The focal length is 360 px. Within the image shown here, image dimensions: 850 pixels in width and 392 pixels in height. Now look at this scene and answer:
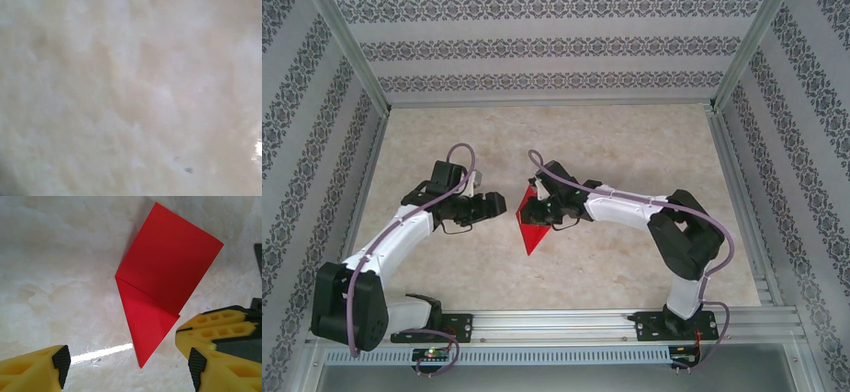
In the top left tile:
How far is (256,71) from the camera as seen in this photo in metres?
0.149

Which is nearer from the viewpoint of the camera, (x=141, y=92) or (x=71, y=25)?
(x=141, y=92)

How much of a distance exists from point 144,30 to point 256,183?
0.329 feet

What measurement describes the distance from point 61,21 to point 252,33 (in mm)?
155

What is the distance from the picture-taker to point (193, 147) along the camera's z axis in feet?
0.606

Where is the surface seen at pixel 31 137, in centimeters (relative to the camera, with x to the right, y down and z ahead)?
(-8.6, 3.5, 32.9)

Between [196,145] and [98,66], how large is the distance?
0.295 ft

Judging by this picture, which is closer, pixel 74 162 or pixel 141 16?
pixel 141 16

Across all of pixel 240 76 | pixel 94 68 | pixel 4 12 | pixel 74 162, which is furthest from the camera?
pixel 4 12

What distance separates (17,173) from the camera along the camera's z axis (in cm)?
36.7

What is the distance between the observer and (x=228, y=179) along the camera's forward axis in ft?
0.557

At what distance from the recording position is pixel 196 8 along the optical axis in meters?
0.168

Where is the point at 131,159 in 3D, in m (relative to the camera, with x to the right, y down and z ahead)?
(0.001, 0.039, 0.226)

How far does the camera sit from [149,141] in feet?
0.691

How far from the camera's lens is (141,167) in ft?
0.721

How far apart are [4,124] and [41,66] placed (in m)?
0.108

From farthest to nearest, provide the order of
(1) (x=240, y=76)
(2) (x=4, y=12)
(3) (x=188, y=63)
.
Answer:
(2) (x=4, y=12) → (3) (x=188, y=63) → (1) (x=240, y=76)

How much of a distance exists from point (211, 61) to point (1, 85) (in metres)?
0.254

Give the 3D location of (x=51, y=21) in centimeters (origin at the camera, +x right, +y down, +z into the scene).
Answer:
(-5.8, -5.7, 27.2)

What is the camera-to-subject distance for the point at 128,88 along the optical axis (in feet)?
0.713

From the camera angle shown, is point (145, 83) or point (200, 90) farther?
point (145, 83)

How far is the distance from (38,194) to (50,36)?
149 mm

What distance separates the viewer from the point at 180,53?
181 mm
